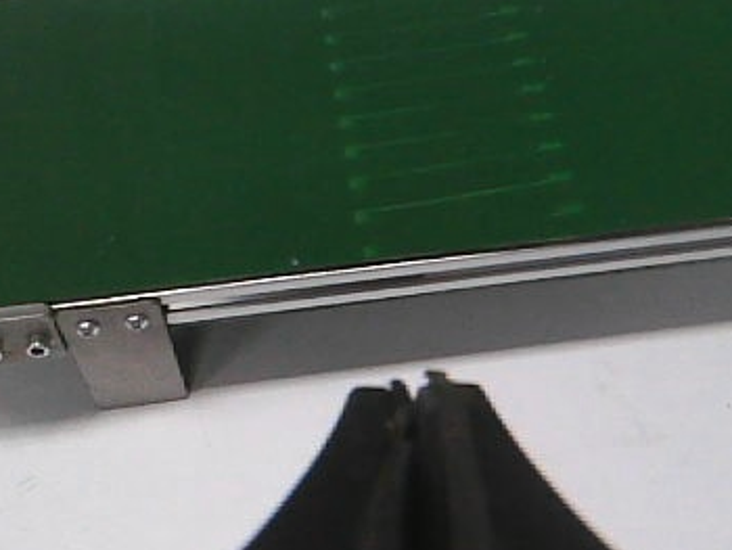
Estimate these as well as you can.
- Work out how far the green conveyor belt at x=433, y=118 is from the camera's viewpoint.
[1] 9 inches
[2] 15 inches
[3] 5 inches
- [2]
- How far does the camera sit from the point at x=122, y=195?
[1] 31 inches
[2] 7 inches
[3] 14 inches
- [3]
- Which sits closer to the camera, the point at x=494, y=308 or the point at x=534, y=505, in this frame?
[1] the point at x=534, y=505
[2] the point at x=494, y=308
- [1]
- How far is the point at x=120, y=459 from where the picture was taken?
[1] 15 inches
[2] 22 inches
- [1]
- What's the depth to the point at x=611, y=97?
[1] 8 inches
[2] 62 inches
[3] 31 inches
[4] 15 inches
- [4]
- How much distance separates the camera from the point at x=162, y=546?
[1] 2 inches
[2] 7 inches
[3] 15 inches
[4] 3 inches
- [3]
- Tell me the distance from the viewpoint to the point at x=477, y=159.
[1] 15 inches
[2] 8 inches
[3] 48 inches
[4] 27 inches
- [1]
